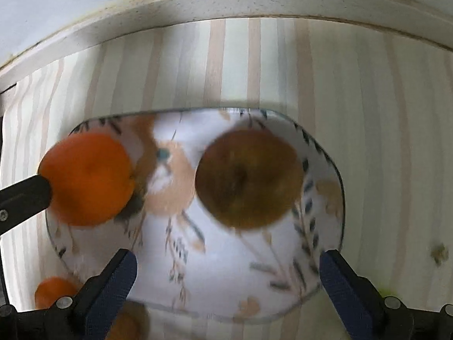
Is the large orange located at (88, 177) the wrong answer to 'which is more to the left in this image, the large orange located at (88, 177) or the reddish-brown apple located at (248, 177)?'
A) no B) yes
Answer: A
Which side of the large orange located at (88, 177), right or left as the camera sees it, would you poke so that it slides farther from the reddish-brown apple located at (248, 177)?
A) left B) right
Answer: B
